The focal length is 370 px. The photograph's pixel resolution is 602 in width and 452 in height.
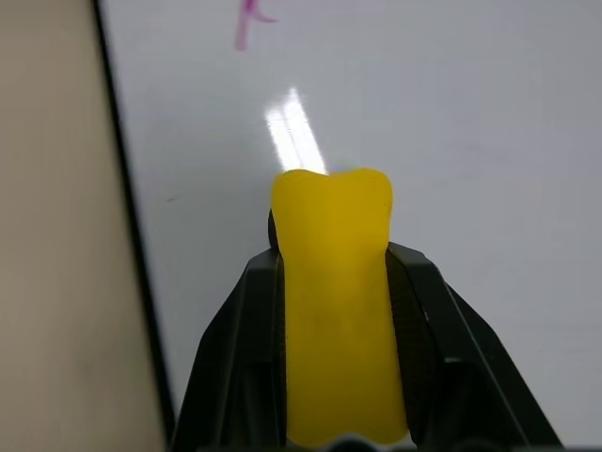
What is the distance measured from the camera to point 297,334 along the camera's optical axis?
82mm

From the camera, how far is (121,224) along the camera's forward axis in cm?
12.3

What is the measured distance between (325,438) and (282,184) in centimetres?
6.0

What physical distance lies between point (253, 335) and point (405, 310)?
0.104 ft

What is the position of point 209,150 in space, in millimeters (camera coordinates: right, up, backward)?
(-29, 26, -126)

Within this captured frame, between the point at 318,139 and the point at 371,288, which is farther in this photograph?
the point at 318,139

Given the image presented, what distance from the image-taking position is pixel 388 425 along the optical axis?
7.5cm

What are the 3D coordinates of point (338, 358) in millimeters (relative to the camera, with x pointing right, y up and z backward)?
(9, -29, -80)

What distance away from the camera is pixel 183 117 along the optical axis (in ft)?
0.422

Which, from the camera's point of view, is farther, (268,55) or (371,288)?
(268,55)

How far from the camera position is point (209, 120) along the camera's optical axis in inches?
5.07

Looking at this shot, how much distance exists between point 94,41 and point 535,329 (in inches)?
7.26

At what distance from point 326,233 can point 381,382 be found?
36mm

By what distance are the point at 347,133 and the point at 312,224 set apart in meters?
0.050

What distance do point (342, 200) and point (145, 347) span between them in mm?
74

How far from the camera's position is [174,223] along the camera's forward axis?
11.8 cm

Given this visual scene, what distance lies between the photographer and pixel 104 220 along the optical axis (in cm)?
12.0

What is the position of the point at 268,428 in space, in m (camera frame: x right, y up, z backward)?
(-0.005, -0.035, -0.064)

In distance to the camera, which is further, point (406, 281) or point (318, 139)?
point (318, 139)

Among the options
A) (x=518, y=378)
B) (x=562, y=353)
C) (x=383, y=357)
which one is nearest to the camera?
(x=518, y=378)

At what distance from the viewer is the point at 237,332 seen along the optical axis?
0.065 metres

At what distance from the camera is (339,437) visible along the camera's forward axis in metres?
0.073

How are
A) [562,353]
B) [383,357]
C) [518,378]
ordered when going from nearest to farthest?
1. [518,378]
2. [383,357]
3. [562,353]
